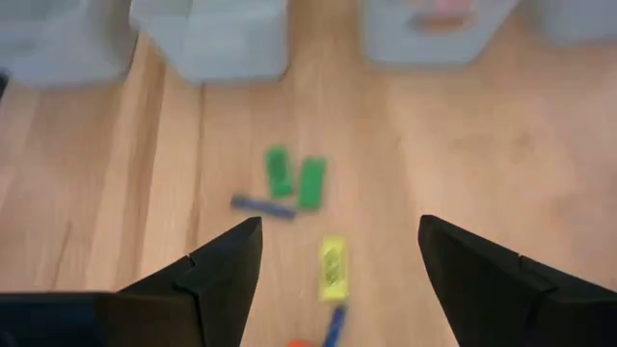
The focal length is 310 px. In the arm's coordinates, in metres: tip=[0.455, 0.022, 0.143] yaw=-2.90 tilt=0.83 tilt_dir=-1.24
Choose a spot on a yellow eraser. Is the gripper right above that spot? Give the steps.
Yellow eraser: pixel (333, 259)
Going straight down, the gripper lands at: (340, 284)
Offset right in the picture ≈ -0.005 m
Offset up in the picture ≈ 0.020 m
Picture right, in the arm's axes = (cos(yaw), sin(yaw)) = (cos(-2.90), sin(-2.90)) = (-0.971, -0.239)
Picture up, in the arm's axes = (-sin(yaw), cos(yaw)) = (0.239, -0.971)
Move = offset right * picture right + offset up * picture up = -0.005 * (-0.971, -0.239) + 0.020 * (0.239, -0.971) = (0.010, -0.018) m
New position = tip + move = (0.455, 0.022) + (0.010, -0.018) = (0.465, 0.004) m
Distance to move = sqrt(0.010^2 + (-0.018)^2) = 0.021 m
Lined up (within 0.02 m)? 0.021 >= 0.02, so no
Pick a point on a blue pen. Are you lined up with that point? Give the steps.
Blue pen: pixel (262, 204)
Going straight down, the gripper lands at: (340, 284)
Offset right in the picture ≈ -0.064 m
Offset up in the picture ≈ 0.065 m
Picture right, in the arm's axes = (cos(yaw), sin(yaw)) = (cos(-2.90), sin(-2.90)) = (-0.971, -0.239)
Picture up, in the arm's axes = (-sin(yaw), cos(yaw)) = (0.239, -0.971)
Move = offset right * picture right + offset up * picture up = -0.064 * (-0.971, -0.239) + 0.065 * (0.239, -0.971) = (0.078, -0.048) m
New position = tip + move = (0.455, 0.022) + (0.078, -0.048) = (0.533, -0.026) m
Distance to move = sqrt(0.078^2 + (-0.048)^2) = 0.092 m
Lined up (within 0.02 m)? 0.092 >= 0.02, so no
